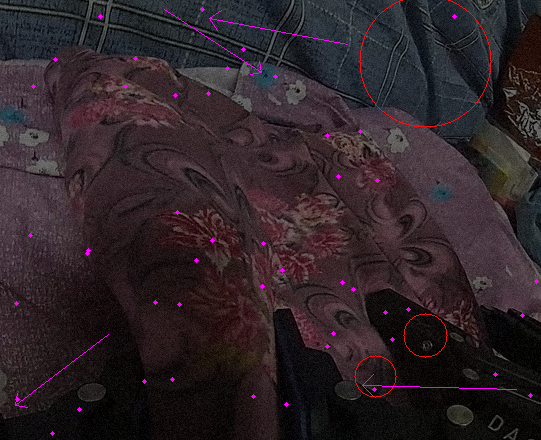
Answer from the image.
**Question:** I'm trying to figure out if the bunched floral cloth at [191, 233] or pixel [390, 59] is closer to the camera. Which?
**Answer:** bunched floral cloth at [191, 233]

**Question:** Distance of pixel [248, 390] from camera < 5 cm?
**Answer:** Nope.

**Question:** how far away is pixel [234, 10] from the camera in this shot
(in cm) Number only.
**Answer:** 31.2

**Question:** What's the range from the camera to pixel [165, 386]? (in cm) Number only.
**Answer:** 7.9

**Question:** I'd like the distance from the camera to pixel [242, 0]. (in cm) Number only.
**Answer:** 31.0

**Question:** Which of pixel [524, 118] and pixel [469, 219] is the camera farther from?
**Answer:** pixel [524, 118]

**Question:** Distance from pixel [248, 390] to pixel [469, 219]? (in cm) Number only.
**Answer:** 44.9

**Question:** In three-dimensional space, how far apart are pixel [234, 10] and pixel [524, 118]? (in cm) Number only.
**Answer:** 59.7

